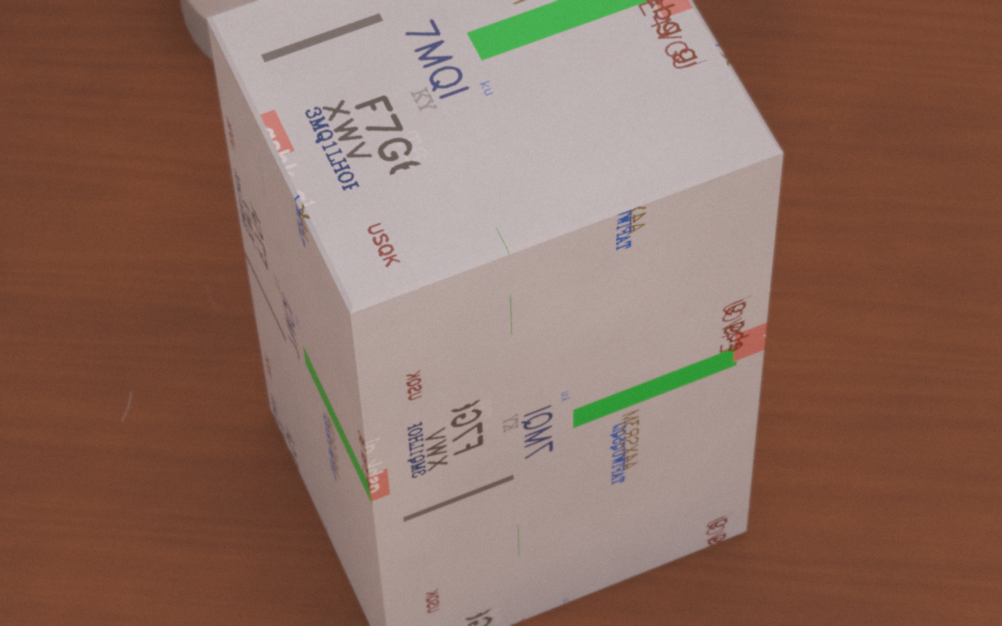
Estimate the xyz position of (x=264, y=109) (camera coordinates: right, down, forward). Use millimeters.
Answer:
(-40, -34, 510)

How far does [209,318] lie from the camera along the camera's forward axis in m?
0.65

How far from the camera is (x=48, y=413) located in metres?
0.63

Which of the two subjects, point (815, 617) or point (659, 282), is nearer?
point (659, 282)

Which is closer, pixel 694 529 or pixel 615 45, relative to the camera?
pixel 615 45

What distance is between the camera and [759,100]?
673 mm

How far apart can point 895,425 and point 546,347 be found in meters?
0.13

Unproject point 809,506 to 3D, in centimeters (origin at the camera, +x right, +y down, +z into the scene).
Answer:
(6.3, 3.9, 61.7)

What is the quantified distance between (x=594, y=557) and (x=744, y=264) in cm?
9.0

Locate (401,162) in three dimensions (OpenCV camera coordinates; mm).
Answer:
(-16, -25, 504)

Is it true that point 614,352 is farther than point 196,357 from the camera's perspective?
No

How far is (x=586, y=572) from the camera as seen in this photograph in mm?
599

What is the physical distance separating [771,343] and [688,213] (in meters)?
0.14

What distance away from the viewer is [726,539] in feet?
2.01

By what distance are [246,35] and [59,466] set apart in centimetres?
14.1

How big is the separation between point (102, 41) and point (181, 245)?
6.0 centimetres

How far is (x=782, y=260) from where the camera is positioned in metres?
0.65

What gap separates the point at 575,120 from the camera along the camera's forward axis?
19.98 inches

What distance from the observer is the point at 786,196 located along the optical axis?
2.161 ft

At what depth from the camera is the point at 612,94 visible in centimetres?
51.0
